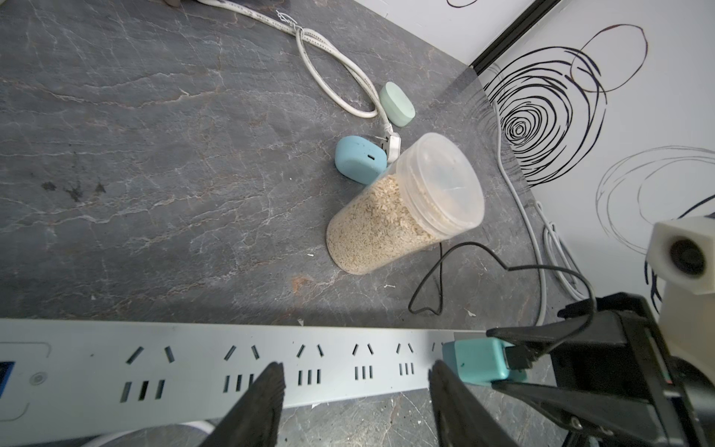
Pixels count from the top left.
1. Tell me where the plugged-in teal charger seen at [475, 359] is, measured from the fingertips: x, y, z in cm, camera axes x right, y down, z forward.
(9.2, 4.6, 9.8)
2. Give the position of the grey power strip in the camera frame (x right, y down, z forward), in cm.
(-11.6, 6.3, 11.0)
